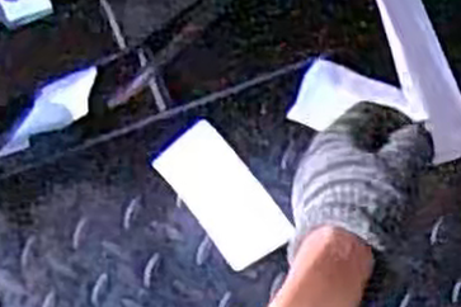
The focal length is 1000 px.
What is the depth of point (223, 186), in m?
0.723
